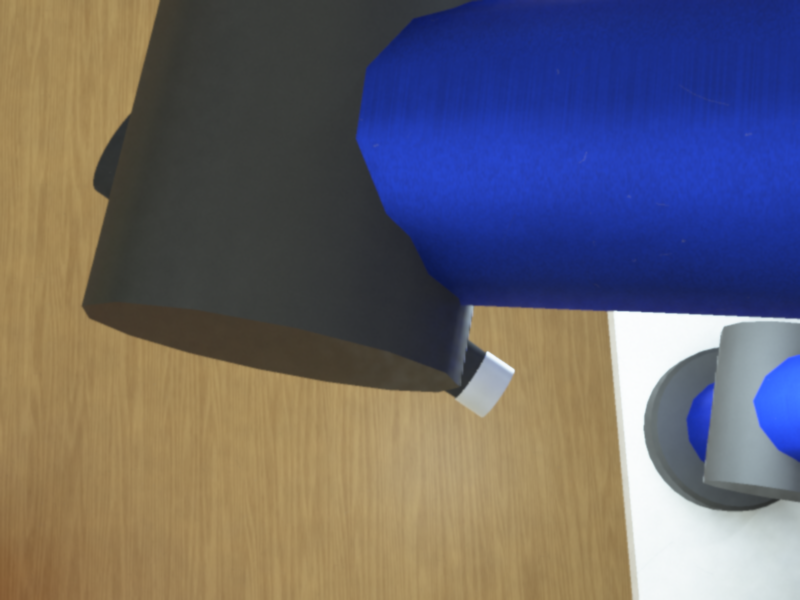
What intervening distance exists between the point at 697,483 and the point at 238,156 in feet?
2.150

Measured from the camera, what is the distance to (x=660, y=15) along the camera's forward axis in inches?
8.26

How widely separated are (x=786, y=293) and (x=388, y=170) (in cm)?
9.2

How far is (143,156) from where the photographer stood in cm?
24.0

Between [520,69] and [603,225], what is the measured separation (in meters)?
0.039

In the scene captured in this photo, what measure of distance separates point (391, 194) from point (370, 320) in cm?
3.0

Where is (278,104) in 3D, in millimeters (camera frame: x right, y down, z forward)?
(-28, -46, 227)

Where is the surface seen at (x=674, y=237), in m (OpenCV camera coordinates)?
(0.058, -0.013, 0.206)

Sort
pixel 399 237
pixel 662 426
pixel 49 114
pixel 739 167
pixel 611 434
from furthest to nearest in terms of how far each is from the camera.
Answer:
pixel 49 114 > pixel 611 434 > pixel 662 426 > pixel 399 237 > pixel 739 167

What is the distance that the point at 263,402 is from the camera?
62.56 inches

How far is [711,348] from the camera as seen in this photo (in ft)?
2.674

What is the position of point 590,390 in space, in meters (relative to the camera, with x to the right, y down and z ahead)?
(0.311, 0.148, 1.591)

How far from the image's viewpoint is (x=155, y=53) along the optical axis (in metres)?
0.253

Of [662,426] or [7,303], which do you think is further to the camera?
[7,303]

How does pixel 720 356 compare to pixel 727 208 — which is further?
pixel 720 356

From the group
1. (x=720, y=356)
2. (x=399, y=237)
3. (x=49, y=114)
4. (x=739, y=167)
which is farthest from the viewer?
(x=49, y=114)

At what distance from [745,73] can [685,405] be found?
2.109 ft

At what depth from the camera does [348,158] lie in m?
0.226

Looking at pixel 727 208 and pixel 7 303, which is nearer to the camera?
pixel 727 208

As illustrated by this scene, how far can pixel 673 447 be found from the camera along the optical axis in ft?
2.608

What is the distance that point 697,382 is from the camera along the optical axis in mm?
806

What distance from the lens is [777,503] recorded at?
2.690 feet

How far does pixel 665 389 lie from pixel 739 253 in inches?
24.61
